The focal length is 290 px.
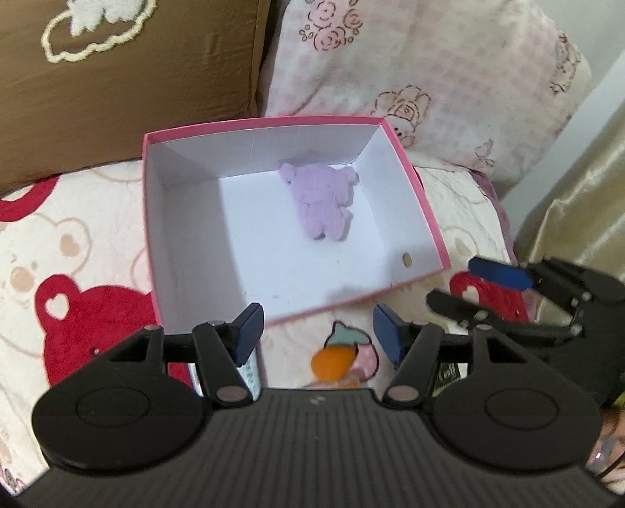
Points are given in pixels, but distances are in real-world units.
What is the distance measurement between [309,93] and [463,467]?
1.216ft

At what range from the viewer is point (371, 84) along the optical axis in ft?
1.098

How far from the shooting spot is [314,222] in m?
0.349

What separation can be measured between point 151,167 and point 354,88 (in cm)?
26.0

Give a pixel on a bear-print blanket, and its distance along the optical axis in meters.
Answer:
(78, 242), 0.271 meters

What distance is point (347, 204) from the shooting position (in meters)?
0.395

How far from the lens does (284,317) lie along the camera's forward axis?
1.048 ft

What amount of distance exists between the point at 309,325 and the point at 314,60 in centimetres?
30.7

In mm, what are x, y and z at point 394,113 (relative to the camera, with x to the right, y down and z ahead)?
(112, -181, 377)

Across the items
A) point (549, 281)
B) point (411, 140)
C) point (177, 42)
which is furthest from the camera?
point (411, 140)

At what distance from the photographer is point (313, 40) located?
0.269 metres

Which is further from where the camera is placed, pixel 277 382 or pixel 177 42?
pixel 277 382

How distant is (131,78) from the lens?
22.0 centimetres

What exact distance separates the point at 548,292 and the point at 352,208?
0.907ft

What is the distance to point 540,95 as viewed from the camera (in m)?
0.345

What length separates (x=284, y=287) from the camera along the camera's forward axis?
1.096ft

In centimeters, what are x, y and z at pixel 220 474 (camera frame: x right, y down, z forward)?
(-1.6, 4.0, 3.6)

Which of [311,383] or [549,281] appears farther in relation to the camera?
[311,383]
